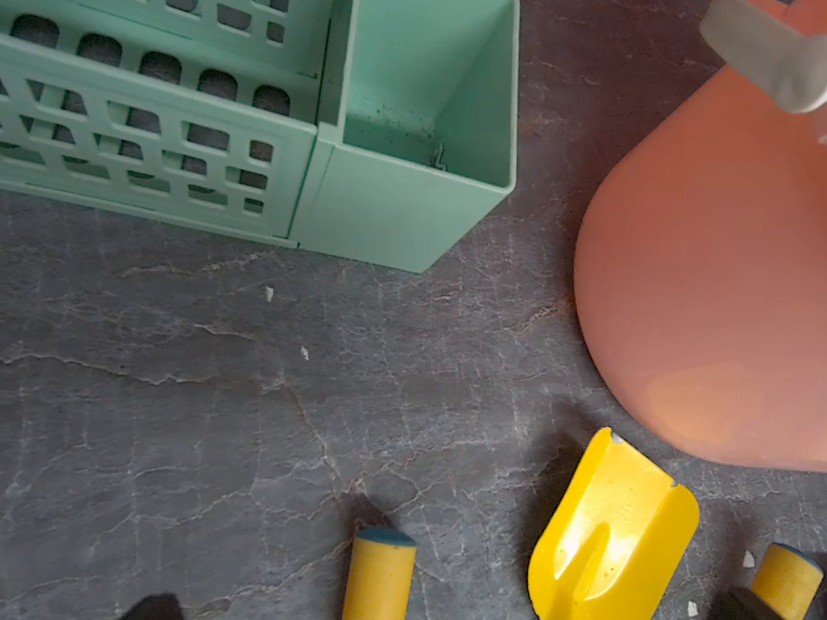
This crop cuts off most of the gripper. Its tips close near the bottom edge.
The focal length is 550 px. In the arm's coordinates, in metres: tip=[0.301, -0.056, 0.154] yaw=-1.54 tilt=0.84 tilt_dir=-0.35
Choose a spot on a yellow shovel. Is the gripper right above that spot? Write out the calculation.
Yellow shovel: at (622, 526)
Going straight down, the gripper lands at: (310, 541)
Error right in the image: about 0.149 m
Error up in the image: about 0.002 m
Image right, in the arm's axes = (cos(yaw), sin(yaw)) = (cos(-1.54), sin(-1.54)) = (0.031, -1.000)
Image up, in the arm's axes = (-sin(yaw), cos(yaw)) = (1.000, 0.031)
Move = error right * image right + error up * image up = 0.149 * (0.031, -1.000) + 0.002 * (1.000, 0.031) = (0.007, -0.149) m
Goal = tip + move = (0.301, -0.056) + (0.007, -0.149) = (0.308, -0.205) m
Length of the move = sqrt(0.007^2 + (-0.149)^2) = 0.149 m
Lined up (within 0.02 m)? 0.149 >= 0.02, so no
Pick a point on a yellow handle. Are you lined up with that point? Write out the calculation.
Yellow handle: at (383, 549)
Going straight down, the gripper lands at: (310, 541)
Error right in the image: about 0.024 m
Error up in the image: about -0.002 m
Image right, in the arm's axes = (cos(yaw), sin(yaw)) = (cos(-1.54), sin(-1.54)) = (0.031, -1.000)
Image up, in the arm's axes = (-sin(yaw), cos(yaw)) = (1.000, 0.031)
Move = error right * image right + error up * image up = 0.024 * (0.031, -1.000) + (-0.002) * (1.000, 0.031) = (-0.001, -0.024) m
Goal = tip + move = (0.301, -0.056) + (-0.001, -0.024) = (0.300, -0.080) m
Length of the move = sqrt((-0.001)^2 + (-0.024)^2) = 0.024 m
Lined up (within 0.02 m)? 0.024 >= 0.02, so no
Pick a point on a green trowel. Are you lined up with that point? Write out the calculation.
Green trowel: at (789, 577)
Going straight down, the gripper lands at: (310, 541)
Error right in the image: about 0.230 m
Error up in the image: about -0.021 m
Image right, in the arm's axes = (cos(yaw), sin(yaw)) = (cos(-1.54), sin(-1.54)) = (0.031, -1.000)
Image up, in the arm's axes = (-sin(yaw), cos(yaw)) = (1.000, 0.031)
Move = error right * image right + error up * image up = 0.230 * (0.031, -1.000) + (-0.021) * (1.000, 0.031) = (-0.014, -0.231) m
Goal = tip + move = (0.301, -0.056) + (-0.014, -0.231) = (0.287, -0.287) m
Length of the move = sqrt((-0.014)^2 + (-0.231)^2) = 0.231 m
Lined up (within 0.02 m)? 0.231 >= 0.02, so no
